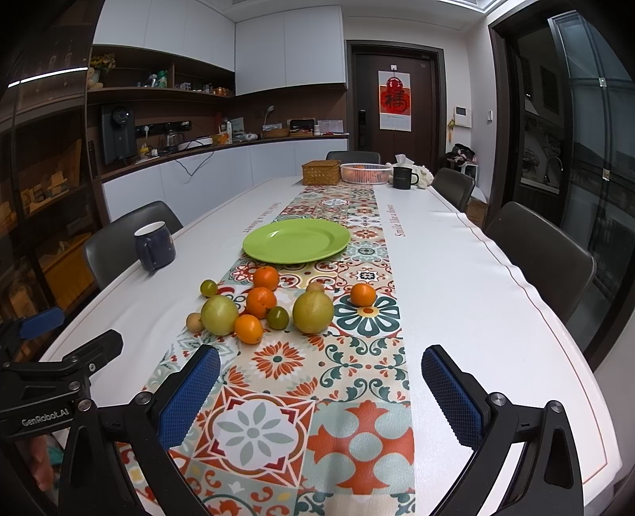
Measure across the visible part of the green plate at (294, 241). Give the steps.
True size ≈ 21.4 cm
Edge pixels: (242, 245), (350, 236)
Size in the image = √((350 − 242)² + (245 − 236)²) = 108 px
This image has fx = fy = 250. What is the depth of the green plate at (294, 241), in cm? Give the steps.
Distance from the camera = focal length × true size ÷ size in the image = 250 × 21.4 ÷ 108 = 49.5 cm
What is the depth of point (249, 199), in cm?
89.1
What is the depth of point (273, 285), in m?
0.35
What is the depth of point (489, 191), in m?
1.59
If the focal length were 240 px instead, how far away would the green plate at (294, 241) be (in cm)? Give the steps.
Distance from the camera = focal length × true size ÷ size in the image = 240 × 21.4 ÷ 108 = 47.6 cm
